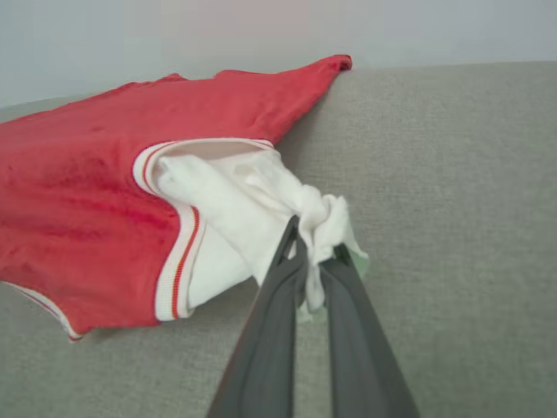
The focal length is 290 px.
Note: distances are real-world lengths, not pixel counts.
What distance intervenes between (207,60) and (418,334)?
22.03 inches

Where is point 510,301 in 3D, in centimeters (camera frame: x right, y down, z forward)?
(13.4, 5.4, 14.9)

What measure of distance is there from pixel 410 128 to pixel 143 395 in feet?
0.901

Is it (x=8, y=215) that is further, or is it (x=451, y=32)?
(x=451, y=32)

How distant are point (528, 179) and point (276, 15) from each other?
0.435m

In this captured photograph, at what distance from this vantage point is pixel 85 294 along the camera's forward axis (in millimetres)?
177

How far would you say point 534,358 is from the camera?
0.131m

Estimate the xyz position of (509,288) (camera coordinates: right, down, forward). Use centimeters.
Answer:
(13.6, 4.7, 15.2)

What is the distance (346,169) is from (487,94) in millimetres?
180

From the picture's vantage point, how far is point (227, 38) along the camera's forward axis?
0.498 metres

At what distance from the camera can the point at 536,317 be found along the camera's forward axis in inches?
5.56

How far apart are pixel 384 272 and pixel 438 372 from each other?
5.9 cm

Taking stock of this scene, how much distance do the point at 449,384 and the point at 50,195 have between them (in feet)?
0.878

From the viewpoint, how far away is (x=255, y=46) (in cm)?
49.8

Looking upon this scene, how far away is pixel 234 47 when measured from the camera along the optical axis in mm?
507

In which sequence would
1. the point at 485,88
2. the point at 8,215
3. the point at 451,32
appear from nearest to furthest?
1. the point at 8,215
2. the point at 485,88
3. the point at 451,32

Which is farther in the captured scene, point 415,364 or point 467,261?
point 467,261

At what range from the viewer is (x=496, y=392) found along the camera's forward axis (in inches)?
4.99

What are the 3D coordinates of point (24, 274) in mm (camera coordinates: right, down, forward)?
(-164, 42, 194)

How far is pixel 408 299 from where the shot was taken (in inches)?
6.27

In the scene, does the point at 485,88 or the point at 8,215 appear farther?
the point at 485,88

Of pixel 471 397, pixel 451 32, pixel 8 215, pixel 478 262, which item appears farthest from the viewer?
pixel 451 32

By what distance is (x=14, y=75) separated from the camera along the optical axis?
643 millimetres
